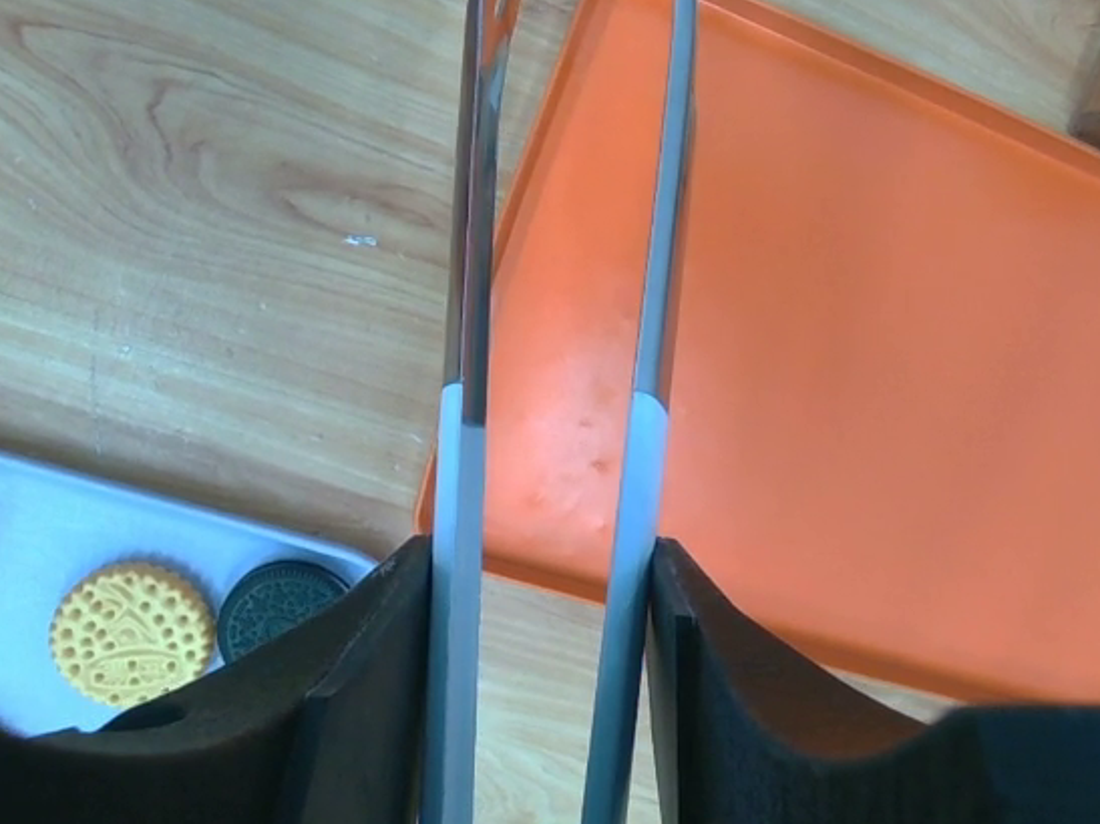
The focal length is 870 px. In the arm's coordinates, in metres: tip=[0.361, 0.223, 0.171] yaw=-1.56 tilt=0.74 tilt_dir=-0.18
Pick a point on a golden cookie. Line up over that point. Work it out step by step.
Golden cookie: pixel (133, 624)
Where the gripper would land: (488, 438)
Error right in the image ~ -0.114 m
Error up in the image ~ -0.056 m
Image right, in the arm's axes = (cos(yaw), sin(yaw)) = (cos(-1.56), sin(-1.56)) = (0.011, -1.000)
Image up, in the arm's axes = (-sin(yaw), cos(yaw)) = (1.000, 0.011)
Move = error right * image right + error up * image up = -0.114 * (0.011, -1.000) + (-0.056) * (1.000, 0.011) = (-0.057, 0.113) m
Target = tip + move = (0.361, 0.223) + (-0.057, 0.113) = (0.304, 0.336) m
Distance to move = sqrt((-0.057)**2 + 0.113**2) = 0.127 m
Lined up before the move (within 0.02 m)? 0.127 >= 0.02, so no
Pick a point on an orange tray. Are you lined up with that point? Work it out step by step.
Orange tray: pixel (1010, 356)
Where the gripper would land: (488, 438)
Error right in the image ~ 0.194 m
Error up in the image ~ 0.027 m
Image right, in the arm's axes = (cos(yaw), sin(yaw)) = (cos(-1.56), sin(-1.56)) = (0.011, -1.000)
Image up, in the arm's axes = (-sin(yaw), cos(yaw)) = (1.000, 0.011)
Move = error right * image right + error up * image up = 0.194 * (0.011, -1.000) + 0.027 * (1.000, 0.011) = (0.029, -0.194) m
Target = tip + move = (0.361, 0.223) + (0.029, -0.194) = (0.390, 0.029) m
Distance to move = sqrt(0.029**2 + (-0.194)**2) = 0.196 m
Lined up (within 0.02 m)? 0.196 >= 0.02, so no
